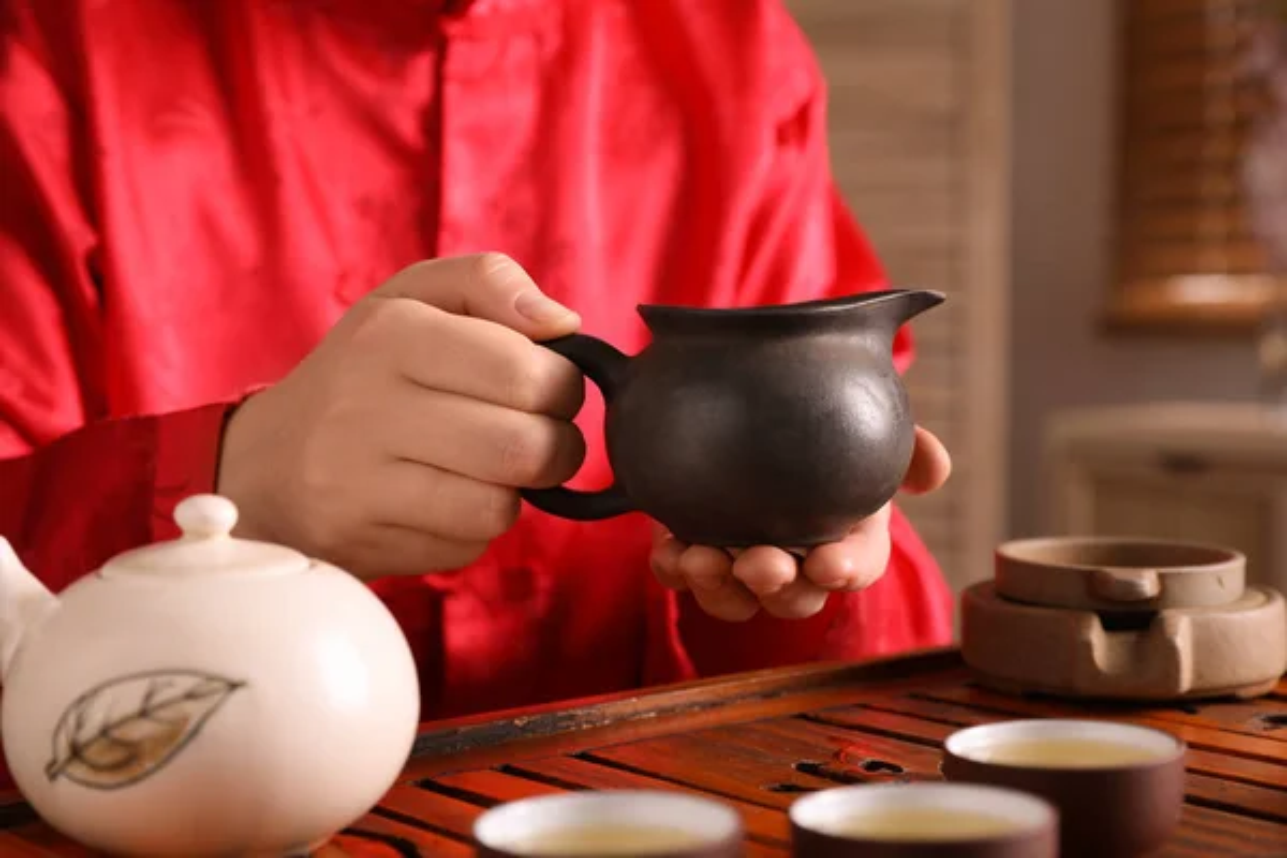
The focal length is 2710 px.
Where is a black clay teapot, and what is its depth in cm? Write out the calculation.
Pixel: (751, 419)
Opposite edges: (524, 492), (901, 389)
Apparent size = sqrt((901 - 524)^2 + (492 - 389)^2) = 391 px
Actual size ≈ 10.2 cm
Distance from the camera = focal length * actual size / apparent size = 2710 * 10.2 / 391 = 70.7 cm
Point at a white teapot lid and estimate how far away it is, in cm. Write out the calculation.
Pixel: (206, 548)
Opposite edges: (104, 565), (305, 556)
Apparent size = sqrt((305 - 104)^2 + (565 - 556)^2) = 201 px
Actual size ≈ 4.8 cm
Distance from the camera = focal length * actual size / apparent size = 2710 * 4.8 / 201 = 64.7 cm
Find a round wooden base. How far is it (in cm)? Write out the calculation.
Pixel: (1125, 651)
Opposite edges: (962, 646), (1283, 651)
Apparent size = sqrt((1283 - 962)^2 + (651 - 646)^2) = 321 px
Actual size ≈ 9.7 cm
Distance from the camera = focal length * actual size / apparent size = 2710 * 9.7 / 321 = 81.9 cm
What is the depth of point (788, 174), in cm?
107.0
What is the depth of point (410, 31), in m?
0.981
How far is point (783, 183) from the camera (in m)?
1.067
